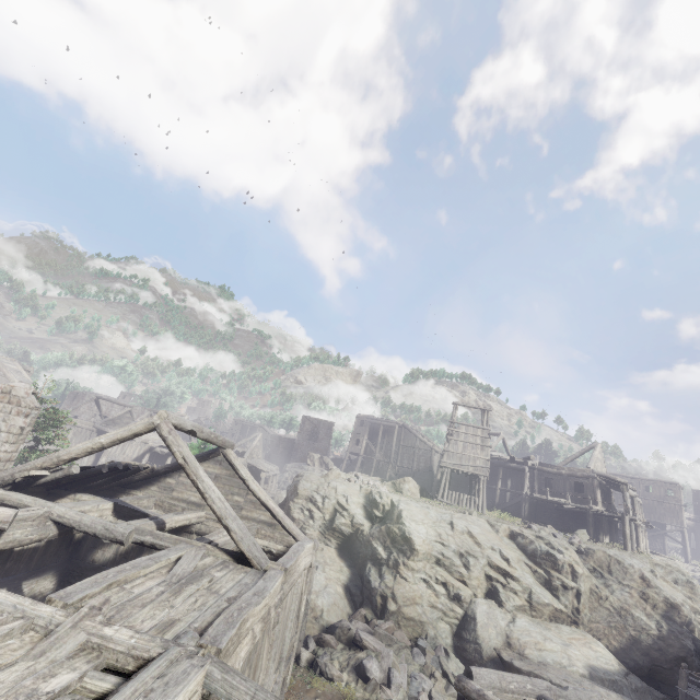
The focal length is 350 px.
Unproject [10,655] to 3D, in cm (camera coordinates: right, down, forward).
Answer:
(-412, 371, 425)

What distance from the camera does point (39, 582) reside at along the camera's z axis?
498 inches

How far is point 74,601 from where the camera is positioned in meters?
5.41

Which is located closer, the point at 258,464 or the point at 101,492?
the point at 101,492

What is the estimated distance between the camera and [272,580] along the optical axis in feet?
27.5

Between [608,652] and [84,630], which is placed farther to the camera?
[608,652]

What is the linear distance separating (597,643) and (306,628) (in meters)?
15.3

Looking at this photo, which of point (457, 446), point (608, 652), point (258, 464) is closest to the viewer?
point (608, 652)

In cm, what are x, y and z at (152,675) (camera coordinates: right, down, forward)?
(-236, 389, 419)

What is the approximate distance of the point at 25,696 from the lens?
3.75 m

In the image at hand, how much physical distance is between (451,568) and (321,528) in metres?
8.11

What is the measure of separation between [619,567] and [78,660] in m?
26.5

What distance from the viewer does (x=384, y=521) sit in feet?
69.8

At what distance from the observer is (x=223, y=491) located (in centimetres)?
1421

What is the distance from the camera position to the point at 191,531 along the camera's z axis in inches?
534

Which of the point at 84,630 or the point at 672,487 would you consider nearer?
the point at 84,630

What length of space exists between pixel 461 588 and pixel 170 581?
1630 cm

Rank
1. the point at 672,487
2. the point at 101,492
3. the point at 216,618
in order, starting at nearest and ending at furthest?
the point at 216,618 < the point at 101,492 < the point at 672,487

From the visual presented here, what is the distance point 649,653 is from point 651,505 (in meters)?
43.8

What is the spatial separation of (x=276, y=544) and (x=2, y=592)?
9.34m

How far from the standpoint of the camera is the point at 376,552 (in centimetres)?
1975

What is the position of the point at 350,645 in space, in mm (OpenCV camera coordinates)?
(23, 12706, 15031)

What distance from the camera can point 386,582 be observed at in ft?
58.5
